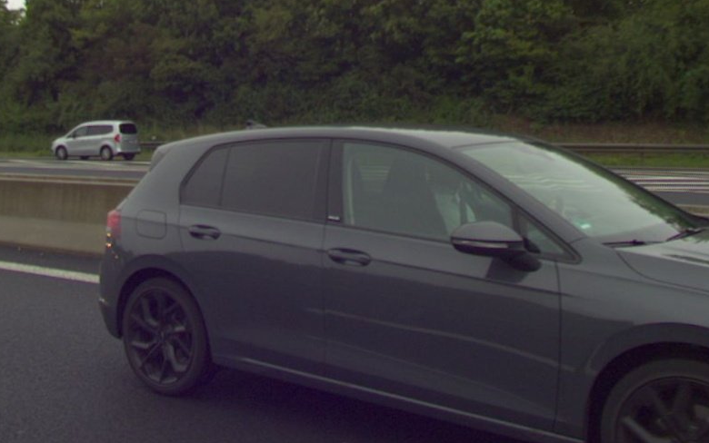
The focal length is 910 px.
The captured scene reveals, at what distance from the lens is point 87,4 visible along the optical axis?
53601 millimetres

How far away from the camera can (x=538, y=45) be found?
137 feet

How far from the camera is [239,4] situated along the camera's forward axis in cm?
4810

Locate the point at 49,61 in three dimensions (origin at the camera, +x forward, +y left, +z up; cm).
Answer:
(5260, 1852, 938)

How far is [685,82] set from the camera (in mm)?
38494

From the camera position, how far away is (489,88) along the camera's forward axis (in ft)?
144

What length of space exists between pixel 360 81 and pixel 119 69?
13806 millimetres

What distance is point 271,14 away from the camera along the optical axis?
45.0 metres

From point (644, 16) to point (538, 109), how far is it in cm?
596

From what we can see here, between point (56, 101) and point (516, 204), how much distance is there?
54.9 metres

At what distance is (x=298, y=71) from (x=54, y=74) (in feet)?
56.2

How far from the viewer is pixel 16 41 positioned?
5654 centimetres

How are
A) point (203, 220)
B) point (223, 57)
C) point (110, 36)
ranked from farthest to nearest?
point (110, 36)
point (223, 57)
point (203, 220)

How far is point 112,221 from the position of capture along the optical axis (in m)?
5.01

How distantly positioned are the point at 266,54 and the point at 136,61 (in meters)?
9.23

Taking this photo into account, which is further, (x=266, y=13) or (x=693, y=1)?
(x=266, y=13)

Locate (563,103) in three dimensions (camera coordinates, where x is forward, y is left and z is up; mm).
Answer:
(40357, -8671, 4992)

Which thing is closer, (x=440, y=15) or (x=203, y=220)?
(x=203, y=220)

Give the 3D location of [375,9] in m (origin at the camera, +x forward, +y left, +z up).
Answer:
(43.38, -1.01, 9.82)

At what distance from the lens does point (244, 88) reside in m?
47.0

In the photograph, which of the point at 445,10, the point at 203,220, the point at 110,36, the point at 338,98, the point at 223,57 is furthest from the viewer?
the point at 110,36

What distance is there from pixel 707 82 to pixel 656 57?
6.74ft

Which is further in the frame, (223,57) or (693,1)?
(223,57)
